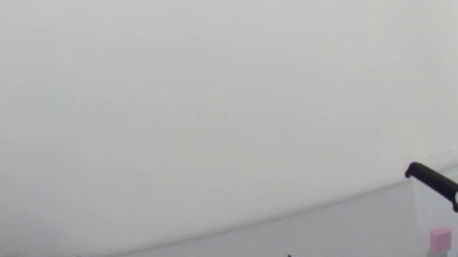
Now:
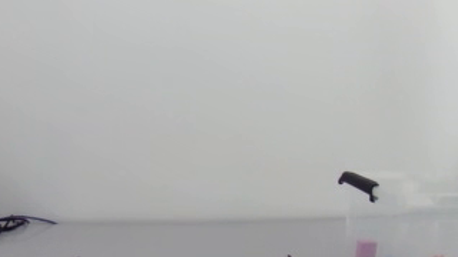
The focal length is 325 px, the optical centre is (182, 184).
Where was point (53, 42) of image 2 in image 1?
[39, 67]
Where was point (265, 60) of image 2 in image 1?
[281, 29]
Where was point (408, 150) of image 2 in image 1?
[451, 96]
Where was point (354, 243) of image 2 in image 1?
[427, 235]
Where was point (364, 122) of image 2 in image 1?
[401, 75]
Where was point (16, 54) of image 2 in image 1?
[3, 92]
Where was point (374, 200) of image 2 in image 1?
out of view
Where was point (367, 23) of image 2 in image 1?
out of view
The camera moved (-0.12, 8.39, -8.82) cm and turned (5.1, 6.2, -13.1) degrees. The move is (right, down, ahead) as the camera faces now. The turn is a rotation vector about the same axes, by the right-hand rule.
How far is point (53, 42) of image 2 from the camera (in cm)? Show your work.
Match in image 1: (39, 67)
Lens distortion: too large to triangulate
Depth ≈ 72.7 cm
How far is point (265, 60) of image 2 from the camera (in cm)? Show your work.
Match in image 1: (281, 29)
Lens distortion: too large to triangulate
Depth ≈ 74.1 cm
